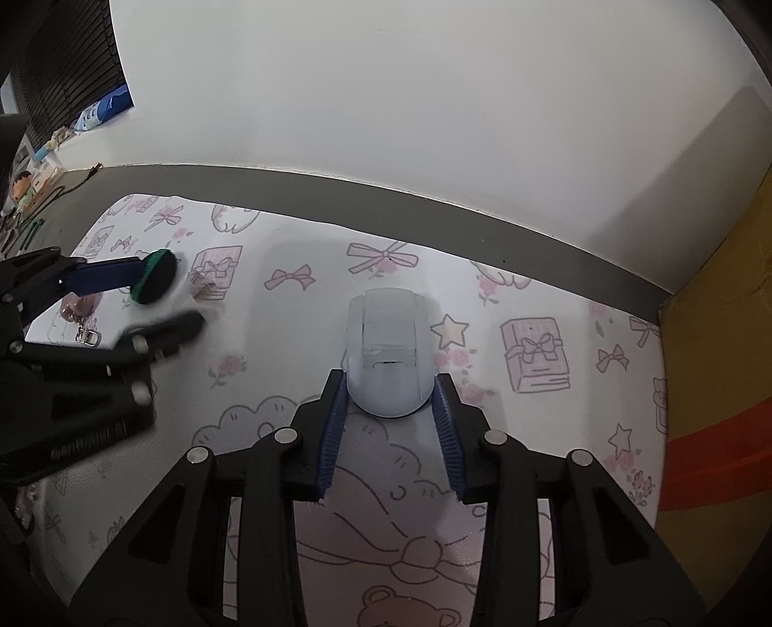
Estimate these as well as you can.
**Question:** Roughly how far is the patterned mat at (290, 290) from the white mouse at (389, 357) in the actual scene?
**Answer:** 6.9 centimetres

**Question:** In the real world, how wide is the white mouse?
**Answer:** 3.8 centimetres

